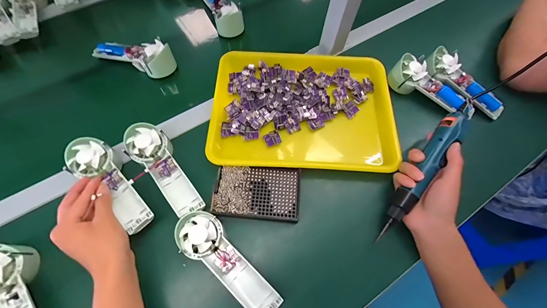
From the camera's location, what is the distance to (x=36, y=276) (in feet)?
1.138

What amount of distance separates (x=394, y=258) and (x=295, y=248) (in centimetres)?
15.1

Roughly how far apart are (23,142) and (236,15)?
77.1 cm

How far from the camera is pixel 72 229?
30.7 cm

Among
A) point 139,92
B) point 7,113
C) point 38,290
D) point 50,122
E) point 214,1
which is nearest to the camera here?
point 38,290

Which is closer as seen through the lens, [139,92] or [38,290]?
[38,290]

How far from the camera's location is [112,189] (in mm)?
377

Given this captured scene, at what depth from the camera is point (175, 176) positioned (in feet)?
1.312

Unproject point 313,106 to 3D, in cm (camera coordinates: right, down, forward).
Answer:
(7.6, -9.0, 46.4)

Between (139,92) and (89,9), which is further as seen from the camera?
(139,92)

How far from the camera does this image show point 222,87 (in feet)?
1.542

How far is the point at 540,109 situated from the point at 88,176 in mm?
899

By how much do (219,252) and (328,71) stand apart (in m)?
0.408

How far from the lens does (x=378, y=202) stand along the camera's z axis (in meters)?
0.400

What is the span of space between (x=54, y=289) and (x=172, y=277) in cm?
17.1

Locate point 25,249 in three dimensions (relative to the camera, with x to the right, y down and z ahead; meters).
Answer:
(-0.359, 0.139, 0.350)

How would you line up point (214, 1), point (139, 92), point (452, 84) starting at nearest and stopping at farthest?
point (452, 84), point (214, 1), point (139, 92)

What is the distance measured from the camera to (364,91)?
491 millimetres

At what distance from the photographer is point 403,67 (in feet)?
1.528

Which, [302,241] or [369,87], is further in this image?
[369,87]

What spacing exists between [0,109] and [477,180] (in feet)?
4.849

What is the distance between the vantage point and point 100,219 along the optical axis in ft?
1.076

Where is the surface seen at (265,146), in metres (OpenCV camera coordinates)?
(-0.014, -0.014, 0.436)
